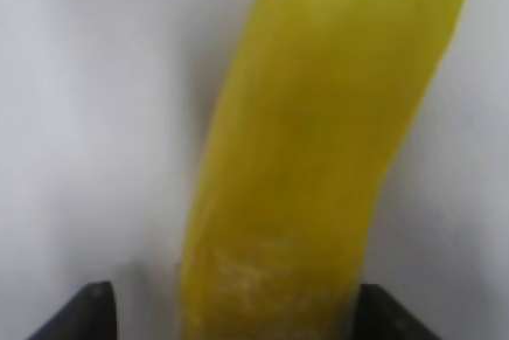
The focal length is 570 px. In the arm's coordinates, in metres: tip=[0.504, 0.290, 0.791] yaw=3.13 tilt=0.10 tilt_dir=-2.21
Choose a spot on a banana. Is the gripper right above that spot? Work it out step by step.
Banana: pixel (312, 192)
Going straight down, the gripper lands at: (229, 322)
Offset right in the picture ≈ 0.016 m
Offset up in the picture ≈ 0.030 m
Picture right, in the arm's axes = (cos(yaw), sin(yaw)) = (cos(3.13), sin(3.13)) = (-1.000, 0.012)
Picture up, in the arm's axes = (-sin(yaw), cos(yaw)) = (-0.012, -1.000)
Move = offset right × picture right + offset up × picture up = 0.016 × (-1.000, 0.012) + 0.030 × (-0.012, -1.000) = (-0.016, -0.030) m
Goal = tip + move = (0.504, 0.290) + (-0.016, -0.030) = (0.488, 0.260) m
Distance to move = √((-0.016)² + (-0.030)²) = 0.034 m
Lined up (within 0.02 m)? 0.034 ≥ 0.02, so no
